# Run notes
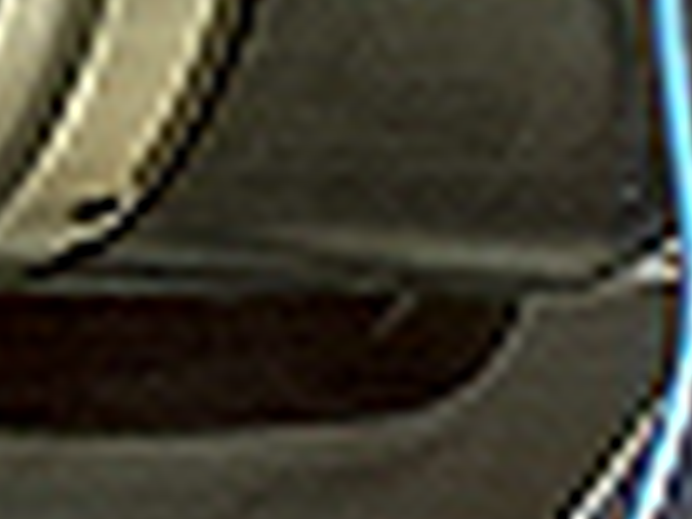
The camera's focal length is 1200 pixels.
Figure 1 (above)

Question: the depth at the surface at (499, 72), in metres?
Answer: 0.194 m.

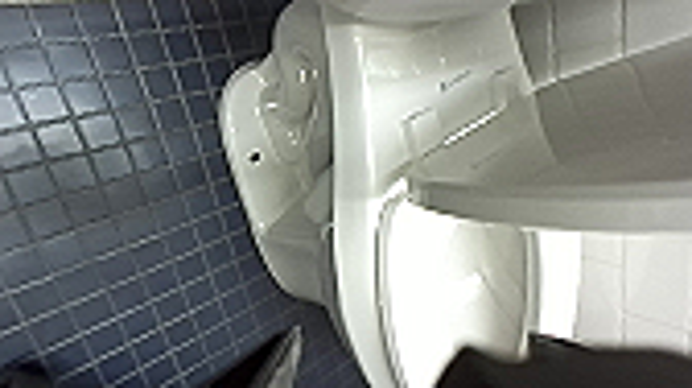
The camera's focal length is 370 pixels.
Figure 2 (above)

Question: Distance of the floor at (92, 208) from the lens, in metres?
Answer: 0.575 m.

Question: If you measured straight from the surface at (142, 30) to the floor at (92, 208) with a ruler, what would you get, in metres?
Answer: 0.299 m.

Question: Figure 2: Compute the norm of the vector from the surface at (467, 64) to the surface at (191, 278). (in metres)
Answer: 0.570 m.

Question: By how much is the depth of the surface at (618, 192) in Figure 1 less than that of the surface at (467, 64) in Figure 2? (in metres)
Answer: 0.172 m.

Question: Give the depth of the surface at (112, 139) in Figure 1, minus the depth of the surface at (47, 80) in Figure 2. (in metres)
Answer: -0.376 m.

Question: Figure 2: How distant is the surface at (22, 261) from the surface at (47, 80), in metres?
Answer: 0.267 m.

